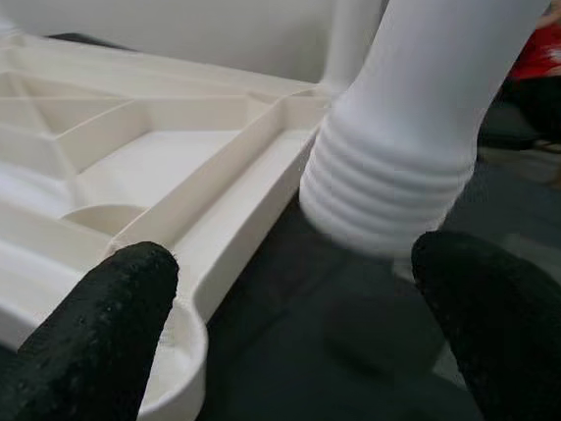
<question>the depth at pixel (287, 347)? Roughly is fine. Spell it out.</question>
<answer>twenty-one centimetres</answer>
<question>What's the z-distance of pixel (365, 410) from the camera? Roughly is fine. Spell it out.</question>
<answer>eighteen centimetres</answer>
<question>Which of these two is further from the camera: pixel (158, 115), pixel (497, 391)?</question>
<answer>pixel (158, 115)</answer>
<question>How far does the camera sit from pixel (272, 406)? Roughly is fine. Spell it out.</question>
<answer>eighteen centimetres</answer>
